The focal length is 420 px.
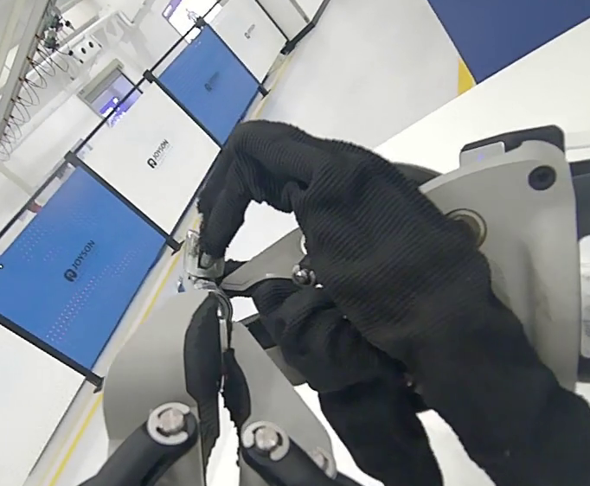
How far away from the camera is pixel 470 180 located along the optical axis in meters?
0.117

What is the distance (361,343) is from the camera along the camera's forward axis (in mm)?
116

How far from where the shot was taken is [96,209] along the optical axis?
325.2cm

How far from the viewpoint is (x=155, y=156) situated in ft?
13.144

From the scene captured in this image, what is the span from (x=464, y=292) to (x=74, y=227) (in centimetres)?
341.4

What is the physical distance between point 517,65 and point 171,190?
372.7 cm

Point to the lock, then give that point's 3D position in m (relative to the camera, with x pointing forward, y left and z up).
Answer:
(205, 261), at (0.169, 0.036, -0.007)

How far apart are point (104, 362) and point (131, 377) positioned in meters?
3.171

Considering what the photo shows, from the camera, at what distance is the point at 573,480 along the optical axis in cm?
9.6

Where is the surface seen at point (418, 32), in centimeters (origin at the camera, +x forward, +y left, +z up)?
(296.0, -74.6, 128.3)

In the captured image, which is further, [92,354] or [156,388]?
[92,354]

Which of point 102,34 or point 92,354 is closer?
point 92,354

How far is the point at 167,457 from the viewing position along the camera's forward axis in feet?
0.245

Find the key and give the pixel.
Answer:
(225, 327)

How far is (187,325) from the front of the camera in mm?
110

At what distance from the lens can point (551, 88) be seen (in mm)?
484

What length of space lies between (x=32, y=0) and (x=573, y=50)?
6898 mm

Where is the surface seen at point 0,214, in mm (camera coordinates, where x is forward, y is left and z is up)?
(5130, 3917, 453)

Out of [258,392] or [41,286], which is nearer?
[258,392]
